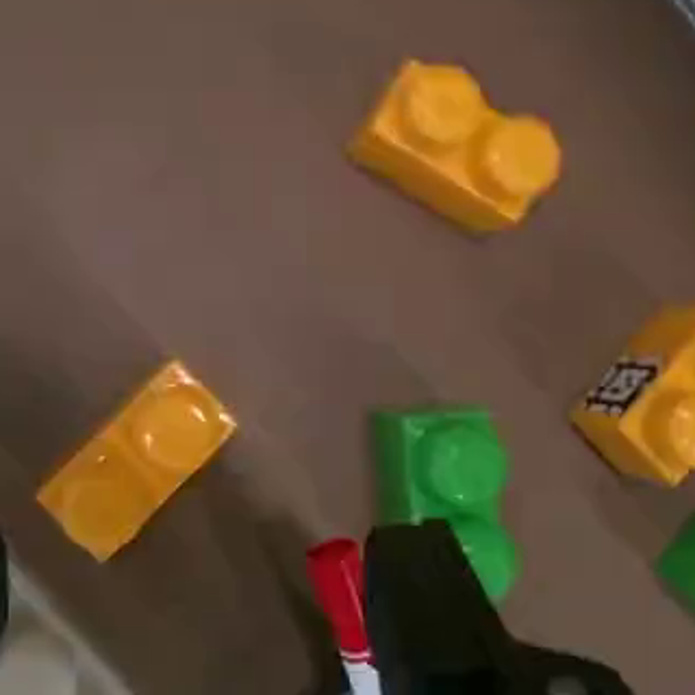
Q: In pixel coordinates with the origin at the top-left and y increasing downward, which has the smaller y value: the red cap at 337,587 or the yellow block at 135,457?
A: the yellow block
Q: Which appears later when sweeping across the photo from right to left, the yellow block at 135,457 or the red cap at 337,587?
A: the yellow block
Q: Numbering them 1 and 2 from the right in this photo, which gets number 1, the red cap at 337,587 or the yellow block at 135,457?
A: the red cap
